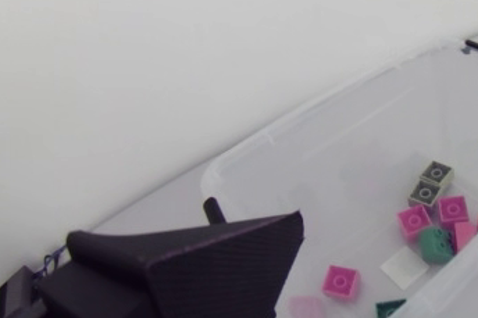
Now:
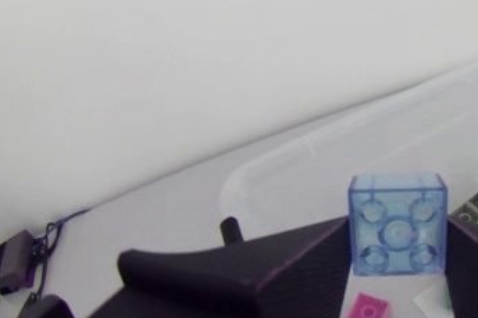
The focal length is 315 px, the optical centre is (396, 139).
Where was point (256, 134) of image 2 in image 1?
[226, 142]
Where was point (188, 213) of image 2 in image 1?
[173, 222]
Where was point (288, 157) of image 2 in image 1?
[251, 147]
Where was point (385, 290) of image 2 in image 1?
[352, 261]
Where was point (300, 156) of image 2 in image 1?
[261, 145]
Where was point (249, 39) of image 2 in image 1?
[210, 56]
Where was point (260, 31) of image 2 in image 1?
[219, 47]
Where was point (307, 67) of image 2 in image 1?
[265, 75]
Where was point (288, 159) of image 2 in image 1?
[252, 149]
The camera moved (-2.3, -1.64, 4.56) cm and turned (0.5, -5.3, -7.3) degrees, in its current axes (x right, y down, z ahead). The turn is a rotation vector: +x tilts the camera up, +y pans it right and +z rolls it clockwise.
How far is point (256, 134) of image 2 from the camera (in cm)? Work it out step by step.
Same point in image 1: (226, 142)
Lens distortion: too large to triangulate
Depth by eye ≈ 49.2 cm
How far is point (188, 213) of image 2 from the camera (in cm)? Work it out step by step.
Same point in image 1: (173, 222)
Lens distortion: too large to triangulate
Depth by eye ≈ 38.0 cm
